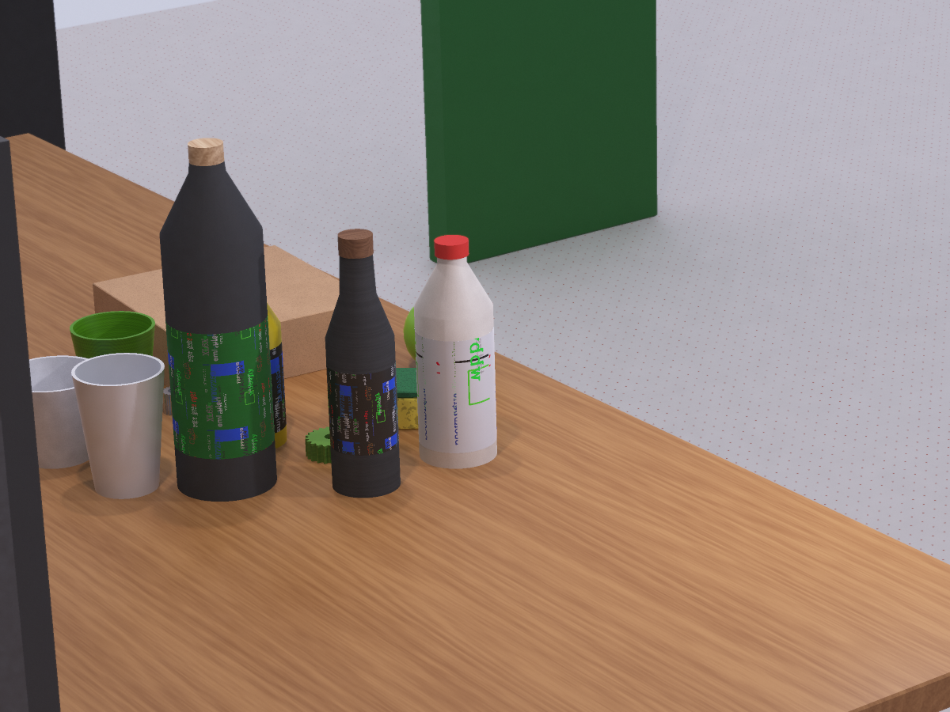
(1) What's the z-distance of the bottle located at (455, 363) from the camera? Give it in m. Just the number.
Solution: 2.47
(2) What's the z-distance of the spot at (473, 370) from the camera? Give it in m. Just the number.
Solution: 2.48
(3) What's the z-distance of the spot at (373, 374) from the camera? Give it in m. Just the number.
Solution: 2.41
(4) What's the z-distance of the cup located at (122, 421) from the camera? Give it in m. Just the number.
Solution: 2.43
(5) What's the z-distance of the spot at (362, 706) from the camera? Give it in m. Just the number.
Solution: 2.09
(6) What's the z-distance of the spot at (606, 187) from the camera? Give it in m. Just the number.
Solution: 5.72
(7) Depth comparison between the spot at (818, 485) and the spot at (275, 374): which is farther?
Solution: spot at (818, 485)
